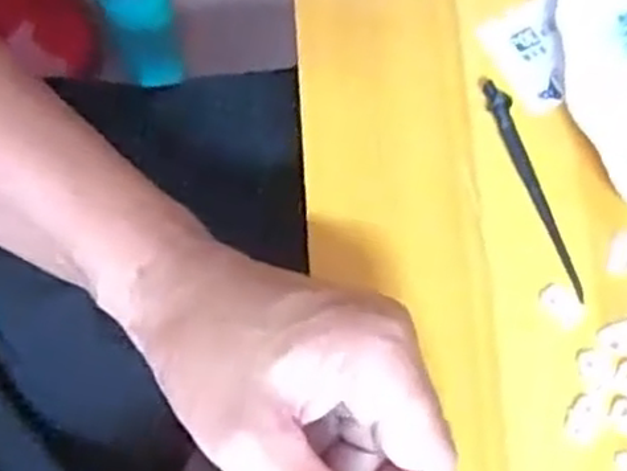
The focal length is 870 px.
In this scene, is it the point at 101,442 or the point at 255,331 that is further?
the point at 101,442

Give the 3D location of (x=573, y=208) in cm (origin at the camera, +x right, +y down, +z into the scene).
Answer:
(11.3, -1.2, 37.0)

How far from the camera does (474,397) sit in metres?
0.356

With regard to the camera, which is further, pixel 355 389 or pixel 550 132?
pixel 550 132

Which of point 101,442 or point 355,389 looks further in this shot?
point 101,442

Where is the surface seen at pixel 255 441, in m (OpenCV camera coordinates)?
(-0.018, 0.065, 0.274)

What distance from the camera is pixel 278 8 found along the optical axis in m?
0.921

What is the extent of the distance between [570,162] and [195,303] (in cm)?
18.2

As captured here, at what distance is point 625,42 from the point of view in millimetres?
384

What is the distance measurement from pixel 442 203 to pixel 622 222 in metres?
0.078

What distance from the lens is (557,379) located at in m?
0.350

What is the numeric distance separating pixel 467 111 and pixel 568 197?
0.194ft

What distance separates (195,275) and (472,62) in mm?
175

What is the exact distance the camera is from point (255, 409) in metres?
0.275

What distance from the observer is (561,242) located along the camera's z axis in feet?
1.206

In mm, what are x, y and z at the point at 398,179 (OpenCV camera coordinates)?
(38, -25, 384)

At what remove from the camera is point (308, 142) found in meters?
0.393

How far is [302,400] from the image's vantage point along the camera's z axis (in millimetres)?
282

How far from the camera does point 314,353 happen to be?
27.8 cm

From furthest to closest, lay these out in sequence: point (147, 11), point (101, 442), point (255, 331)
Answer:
point (147, 11), point (101, 442), point (255, 331)

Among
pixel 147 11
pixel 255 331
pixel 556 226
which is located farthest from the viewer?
pixel 147 11

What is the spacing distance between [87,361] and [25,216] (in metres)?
0.150

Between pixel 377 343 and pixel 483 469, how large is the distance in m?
0.106
